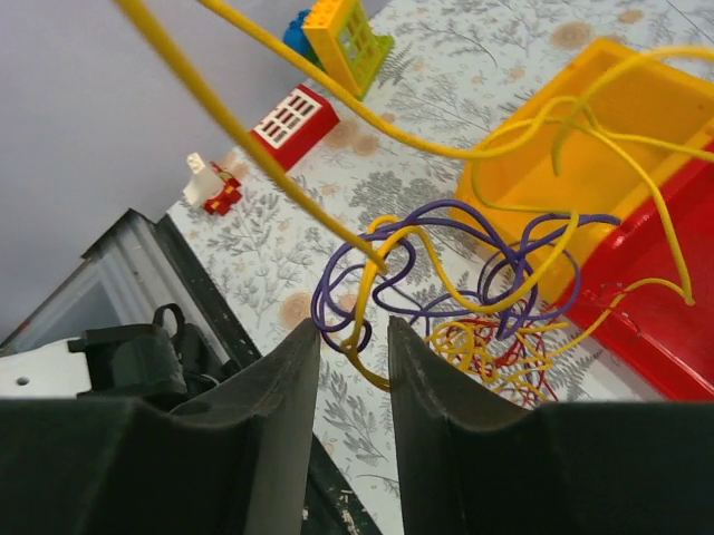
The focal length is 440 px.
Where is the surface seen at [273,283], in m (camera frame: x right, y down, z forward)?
(-0.089, 0.012, 0.467)

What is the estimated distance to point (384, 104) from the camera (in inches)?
20.16

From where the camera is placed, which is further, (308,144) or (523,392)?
(308,144)

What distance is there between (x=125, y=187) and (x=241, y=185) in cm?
16.3

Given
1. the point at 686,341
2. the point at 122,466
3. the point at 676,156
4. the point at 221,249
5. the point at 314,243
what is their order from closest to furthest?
the point at 122,466
the point at 676,156
the point at 686,341
the point at 314,243
the point at 221,249

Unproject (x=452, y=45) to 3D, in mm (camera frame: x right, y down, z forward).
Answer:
(111, -267, 510)

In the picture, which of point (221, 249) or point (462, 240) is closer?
point (462, 240)

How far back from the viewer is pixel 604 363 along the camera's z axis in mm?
327

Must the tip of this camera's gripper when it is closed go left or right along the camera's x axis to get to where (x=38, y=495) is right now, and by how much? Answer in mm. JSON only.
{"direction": "left", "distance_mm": 21}

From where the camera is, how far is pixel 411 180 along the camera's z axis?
0.455 metres

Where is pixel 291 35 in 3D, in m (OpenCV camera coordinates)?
(-0.076, -0.275, 0.504)

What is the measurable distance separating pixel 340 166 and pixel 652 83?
29.7 cm

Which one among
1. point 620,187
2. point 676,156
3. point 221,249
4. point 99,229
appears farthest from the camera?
point 99,229

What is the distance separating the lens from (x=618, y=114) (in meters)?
0.371

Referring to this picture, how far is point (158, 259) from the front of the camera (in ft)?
1.814

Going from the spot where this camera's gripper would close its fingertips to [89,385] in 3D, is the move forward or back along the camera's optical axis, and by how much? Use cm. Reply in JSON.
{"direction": "forward", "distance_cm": 14.9}

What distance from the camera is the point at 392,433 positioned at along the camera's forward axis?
0.363 m

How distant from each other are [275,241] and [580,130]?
326 mm

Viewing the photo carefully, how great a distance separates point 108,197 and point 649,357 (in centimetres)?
60.7

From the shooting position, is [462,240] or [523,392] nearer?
[523,392]

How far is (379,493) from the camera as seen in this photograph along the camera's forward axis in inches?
13.66

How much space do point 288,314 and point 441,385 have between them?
0.367 metres

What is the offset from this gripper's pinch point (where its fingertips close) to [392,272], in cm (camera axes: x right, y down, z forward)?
(3.5, -1.9, 27.0)

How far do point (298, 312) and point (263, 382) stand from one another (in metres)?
0.354

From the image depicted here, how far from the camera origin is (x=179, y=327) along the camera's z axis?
46.5 centimetres

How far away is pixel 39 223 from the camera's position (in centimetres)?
53.2

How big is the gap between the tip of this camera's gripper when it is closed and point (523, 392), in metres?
0.239
